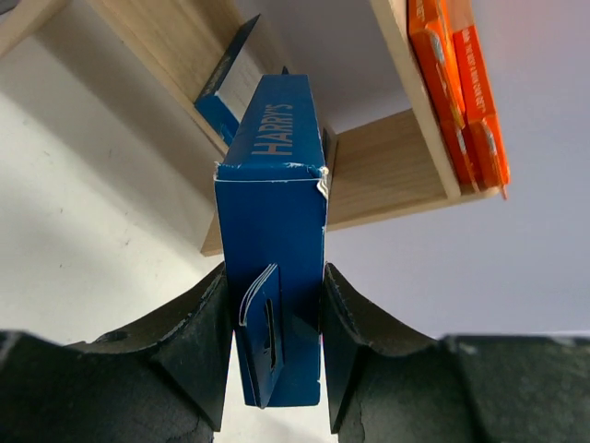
Give me the range from the camera to the point at (579, 261).
[A] 259.1 cm [B] 138.1 cm [C] 73.6 cm
Answer: [C]
Along the optical axis, what's the offset from the point at (201, 421) to the point at (559, 169)?
[A] 82.9 cm [B] 50.7 cm [C] 135.4 cm [D] 221.3 cm
Answer: [B]
Of the two, the point at (525, 287) and the point at (439, 329), which is closest to the camera?
[A] the point at (525, 287) [B] the point at (439, 329)
Answer: [A]
Is the point at (121, 406) nearer the camera than the point at (481, 255) is?
[A] Yes [B] No
Answer: [A]
What's the spatial distance between the point at (121, 406) and the point at (579, 261)?
[A] 91.9 cm [B] 44.2 cm [C] 30.6 cm [D] 63.7 cm
Answer: [A]
Work out how far the point at (559, 169) is from the point at (525, 287).
[A] 61.2 cm [B] 35.3 cm
Answer: [B]
